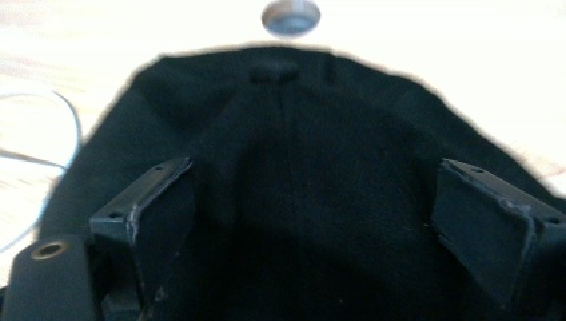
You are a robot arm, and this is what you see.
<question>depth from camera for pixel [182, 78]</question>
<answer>20.0 cm or so.</answer>
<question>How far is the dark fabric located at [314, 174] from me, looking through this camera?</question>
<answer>The camera is 14.7 cm from the dark fabric located at [314, 174].</answer>
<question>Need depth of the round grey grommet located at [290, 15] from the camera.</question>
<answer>The depth is 26.5 cm.</answer>
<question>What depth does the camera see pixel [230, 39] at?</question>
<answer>Maybe 25.6 cm.</answer>
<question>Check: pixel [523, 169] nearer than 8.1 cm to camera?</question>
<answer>Nope</answer>
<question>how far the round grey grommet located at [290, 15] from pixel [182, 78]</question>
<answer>About 12.6 cm.</answer>
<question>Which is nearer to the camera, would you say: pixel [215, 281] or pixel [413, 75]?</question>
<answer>Pixel [215, 281] is closest.</answer>
